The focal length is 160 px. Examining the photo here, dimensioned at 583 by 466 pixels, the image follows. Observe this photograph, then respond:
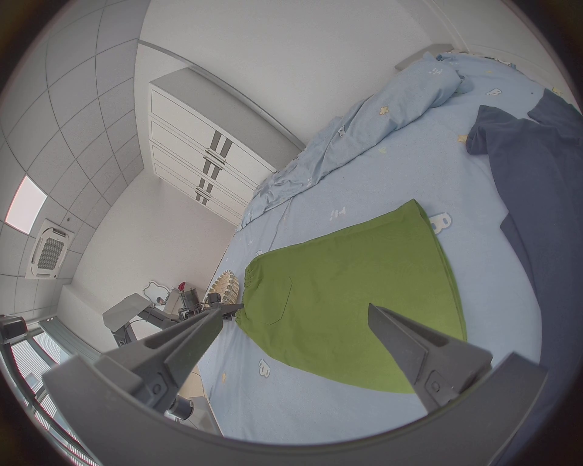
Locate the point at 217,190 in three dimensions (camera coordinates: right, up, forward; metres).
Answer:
(-0.958, 0.558, 1.874)

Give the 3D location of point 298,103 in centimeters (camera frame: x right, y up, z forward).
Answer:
(5.9, 119.0, 118.5)

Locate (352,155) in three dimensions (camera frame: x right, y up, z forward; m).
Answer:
(0.200, 0.256, 0.463)

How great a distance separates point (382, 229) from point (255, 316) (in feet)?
1.157

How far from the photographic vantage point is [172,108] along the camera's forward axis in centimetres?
94.3

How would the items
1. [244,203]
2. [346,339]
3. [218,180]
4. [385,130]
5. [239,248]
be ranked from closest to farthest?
[346,339] → [385,130] → [239,248] → [218,180] → [244,203]

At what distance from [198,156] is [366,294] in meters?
1.876

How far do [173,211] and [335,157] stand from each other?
300.2 centimetres

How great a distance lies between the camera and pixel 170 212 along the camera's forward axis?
2.423 m

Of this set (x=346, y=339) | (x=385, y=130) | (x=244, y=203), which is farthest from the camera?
(x=244, y=203)

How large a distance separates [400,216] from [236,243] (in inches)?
44.52

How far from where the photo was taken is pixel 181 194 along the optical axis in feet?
7.868

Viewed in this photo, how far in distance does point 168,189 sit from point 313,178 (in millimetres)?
2976

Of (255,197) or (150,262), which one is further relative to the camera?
(150,262)

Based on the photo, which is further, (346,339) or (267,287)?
(267,287)

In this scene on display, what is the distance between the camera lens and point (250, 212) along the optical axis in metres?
1.090

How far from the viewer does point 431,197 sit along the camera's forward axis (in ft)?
0.670

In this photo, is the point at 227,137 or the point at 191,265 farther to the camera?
the point at 191,265

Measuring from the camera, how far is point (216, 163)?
1459 mm

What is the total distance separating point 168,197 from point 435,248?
11.003 ft

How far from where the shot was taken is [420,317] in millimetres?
136

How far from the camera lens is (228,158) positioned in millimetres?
1355

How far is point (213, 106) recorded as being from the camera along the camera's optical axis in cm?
106.5
